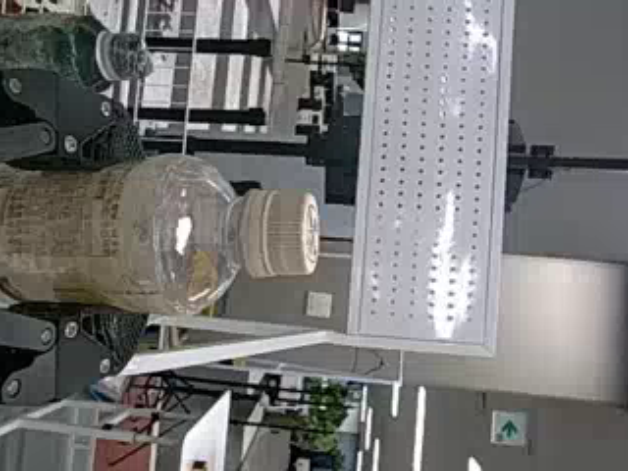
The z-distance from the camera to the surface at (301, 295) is 88.0 inches.
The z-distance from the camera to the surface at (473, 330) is 22.3 inches.
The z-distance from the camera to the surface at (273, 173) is 93.9 inches.
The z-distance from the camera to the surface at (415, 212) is 22.6 inches.
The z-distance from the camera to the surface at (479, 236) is 22.4 inches.
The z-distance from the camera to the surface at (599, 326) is 84.5 inches.
